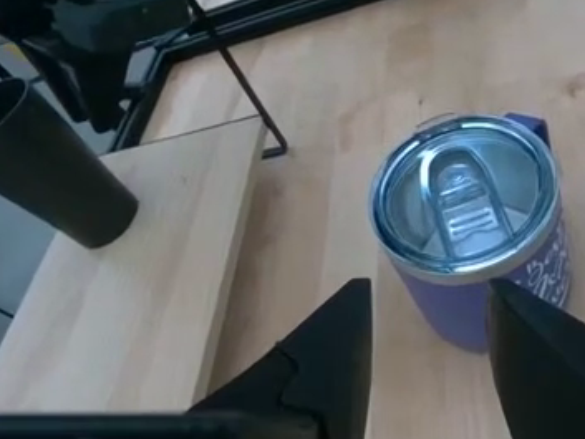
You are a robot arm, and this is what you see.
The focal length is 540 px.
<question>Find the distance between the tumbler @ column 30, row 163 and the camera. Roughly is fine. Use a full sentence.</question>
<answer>Measured from the camera, the tumbler @ column 30, row 163 is 41 cm away.</answer>
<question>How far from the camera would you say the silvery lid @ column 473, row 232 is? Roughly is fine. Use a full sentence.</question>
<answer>The estimated depth of the silvery lid @ column 473, row 232 from the camera is 25 cm.</answer>
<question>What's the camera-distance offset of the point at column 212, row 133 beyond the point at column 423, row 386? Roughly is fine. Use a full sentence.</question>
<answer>Compared with the point at column 423, row 386, the point at column 212, row 133 is farther from the lens by 19 cm.</answer>
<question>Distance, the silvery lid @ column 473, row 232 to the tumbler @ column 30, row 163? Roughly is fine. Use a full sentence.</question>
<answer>The tumbler @ column 30, row 163 lies at a distance from the silvery lid @ column 473, row 232 of about 31 cm.</answer>
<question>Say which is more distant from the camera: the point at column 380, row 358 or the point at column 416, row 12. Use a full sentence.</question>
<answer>Comparing the point at column 416, row 12 and the point at column 380, row 358, the more distant object is the point at column 416, row 12.</answer>
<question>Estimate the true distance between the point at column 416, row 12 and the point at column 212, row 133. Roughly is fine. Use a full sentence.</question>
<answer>The estimated distance from the point at column 212, row 133 to the point at column 416, row 12 is 26 cm.</answer>
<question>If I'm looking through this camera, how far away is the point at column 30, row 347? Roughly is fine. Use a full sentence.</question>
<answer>The point at column 30, row 347 sits 44 cm from the camera.</answer>
